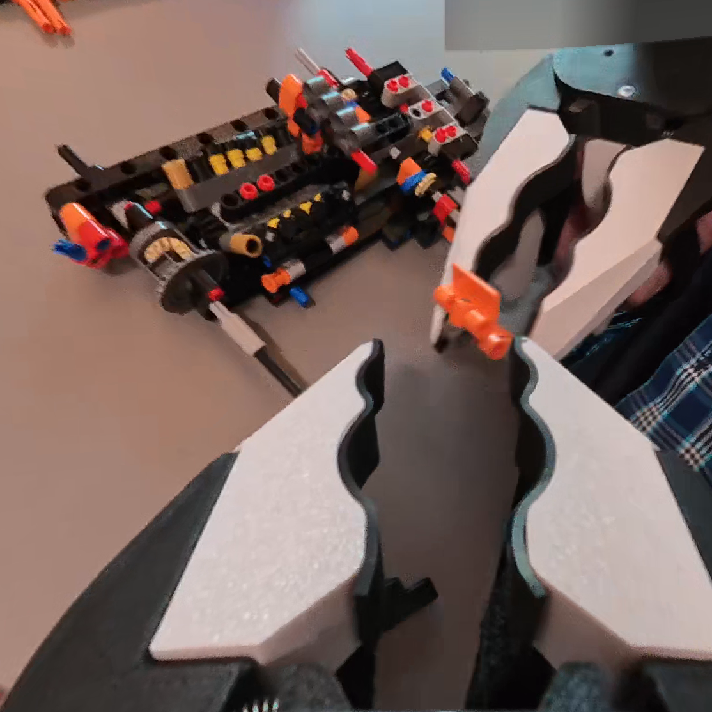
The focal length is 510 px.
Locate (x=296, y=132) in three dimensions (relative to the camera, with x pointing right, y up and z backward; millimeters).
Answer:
(-21, 94, -239)

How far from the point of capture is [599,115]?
0.626 feet

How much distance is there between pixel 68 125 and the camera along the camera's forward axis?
239 millimetres

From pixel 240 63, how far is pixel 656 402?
0.26 m

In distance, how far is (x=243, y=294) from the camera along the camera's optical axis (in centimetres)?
22.2

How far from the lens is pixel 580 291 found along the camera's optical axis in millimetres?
156

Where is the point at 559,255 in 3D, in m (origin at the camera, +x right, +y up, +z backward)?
(0.102, 0.048, -0.241)

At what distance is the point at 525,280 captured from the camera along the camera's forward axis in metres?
0.22

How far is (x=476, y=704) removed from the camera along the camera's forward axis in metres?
0.18

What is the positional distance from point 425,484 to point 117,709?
162 millimetres

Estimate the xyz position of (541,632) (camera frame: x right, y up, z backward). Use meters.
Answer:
(0.026, -0.039, -0.065)

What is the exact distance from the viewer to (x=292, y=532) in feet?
0.26

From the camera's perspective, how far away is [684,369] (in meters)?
0.20

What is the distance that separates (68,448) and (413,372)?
12.9 cm

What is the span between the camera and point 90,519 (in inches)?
7.06
